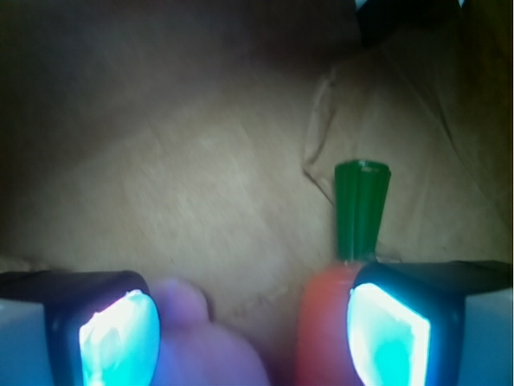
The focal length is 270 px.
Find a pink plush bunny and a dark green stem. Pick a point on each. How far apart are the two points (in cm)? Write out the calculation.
Pink plush bunny: pixel (201, 338), depth ≈ 8.5 cm
Dark green stem: pixel (361, 209), depth ≈ 9.1 cm
Gap across the image ≈ 6.9 cm
Depth gap = 9.1 - 8.5 = 0.6 cm
Total distance = sqrt(gap across the image^2 + depth gap^2) = sqrt(6.9^2 + 0.6^2) = 6.9 cm
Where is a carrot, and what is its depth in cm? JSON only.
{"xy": [326, 321], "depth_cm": 8.6}
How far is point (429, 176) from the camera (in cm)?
9.4
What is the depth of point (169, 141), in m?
0.10
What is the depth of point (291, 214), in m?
0.09
